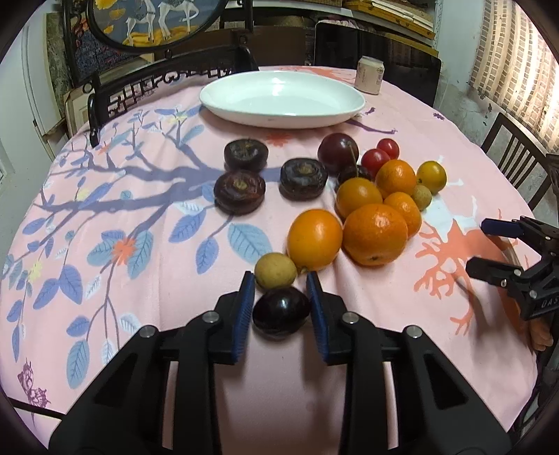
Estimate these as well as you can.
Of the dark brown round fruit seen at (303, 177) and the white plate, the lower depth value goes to the dark brown round fruit.
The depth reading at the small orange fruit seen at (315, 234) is 12.7 cm.
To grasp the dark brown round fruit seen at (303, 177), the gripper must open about 4.0 cm.
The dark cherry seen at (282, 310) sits 10.0 cm from the camera.
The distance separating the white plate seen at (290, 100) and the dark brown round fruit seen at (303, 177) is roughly 22.8 cm.
